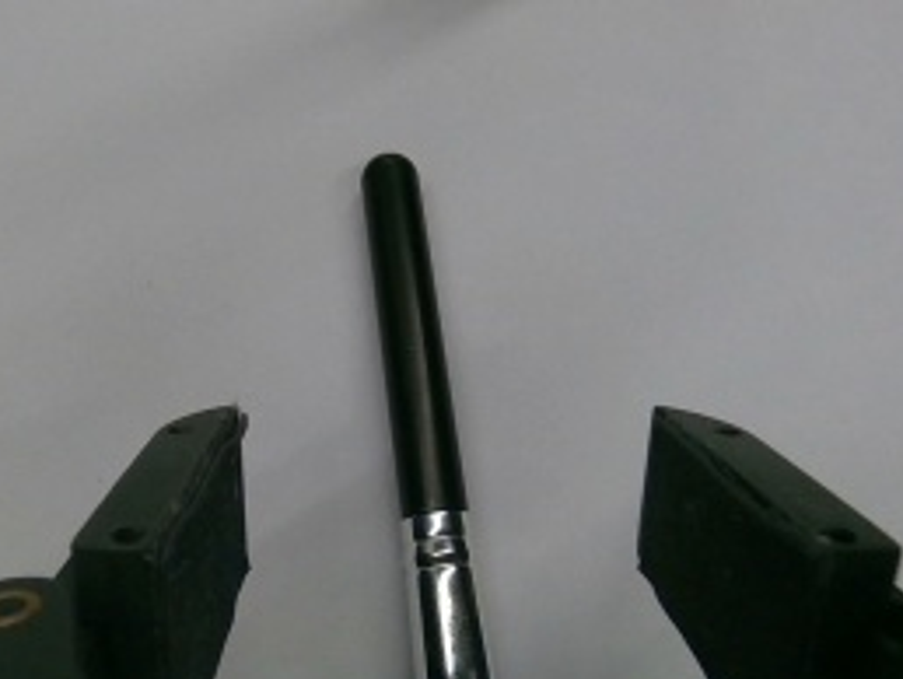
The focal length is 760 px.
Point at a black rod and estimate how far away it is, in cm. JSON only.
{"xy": [421, 428], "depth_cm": 13.8}
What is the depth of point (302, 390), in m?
0.148
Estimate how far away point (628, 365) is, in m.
0.148
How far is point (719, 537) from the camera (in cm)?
8.3
